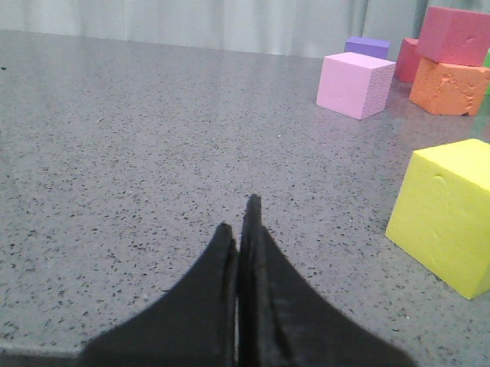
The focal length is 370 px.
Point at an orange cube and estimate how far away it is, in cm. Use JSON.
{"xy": [449, 89], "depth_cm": 46.2}
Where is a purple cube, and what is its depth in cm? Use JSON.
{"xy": [373, 47], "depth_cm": 54.3}
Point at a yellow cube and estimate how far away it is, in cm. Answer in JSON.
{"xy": [439, 221], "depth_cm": 20.9}
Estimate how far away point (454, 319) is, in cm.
18.9
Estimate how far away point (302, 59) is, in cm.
71.3
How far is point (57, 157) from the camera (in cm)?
30.0
